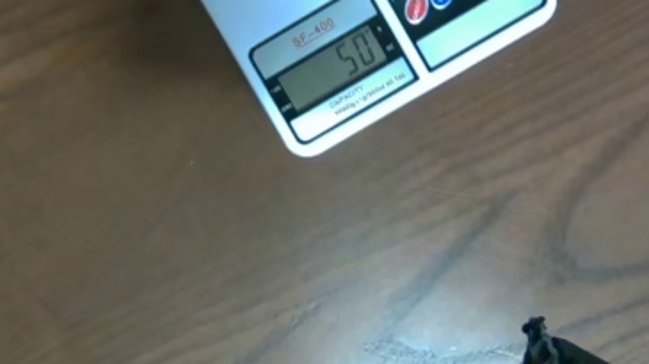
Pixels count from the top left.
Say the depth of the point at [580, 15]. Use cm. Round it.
31 centimeters

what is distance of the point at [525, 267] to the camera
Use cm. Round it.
31 centimeters

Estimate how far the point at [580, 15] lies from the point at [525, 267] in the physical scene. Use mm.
131 millimeters

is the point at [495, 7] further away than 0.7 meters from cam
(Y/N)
N

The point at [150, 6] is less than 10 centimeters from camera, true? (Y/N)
N

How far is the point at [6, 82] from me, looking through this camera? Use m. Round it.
0.30 meters

